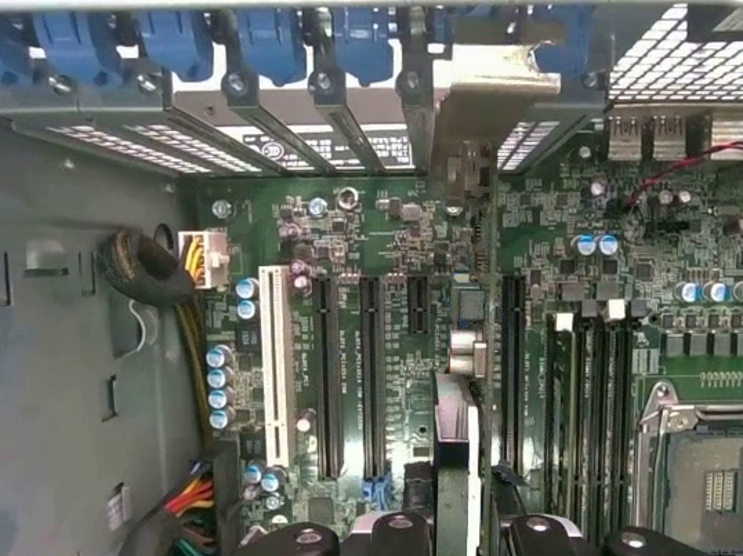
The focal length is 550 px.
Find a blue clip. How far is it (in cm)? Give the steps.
Position in the image: (268, 42)
Edge pixels: (243, 51), (301, 39)
Apparent size = √((301 - 243)² + (51 - 39)²) = 59 px
True size ≈ 1.2 cm
Distance = focal length × true size / apparent size = 550 × 1.2 / 59 = 11.2 cm
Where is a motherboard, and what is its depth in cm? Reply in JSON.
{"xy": [409, 236], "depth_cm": 23.7}
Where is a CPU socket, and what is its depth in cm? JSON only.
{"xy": [718, 484], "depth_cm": 24.6}
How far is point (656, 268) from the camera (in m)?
0.24
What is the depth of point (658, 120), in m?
0.21
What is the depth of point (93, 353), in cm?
17.5
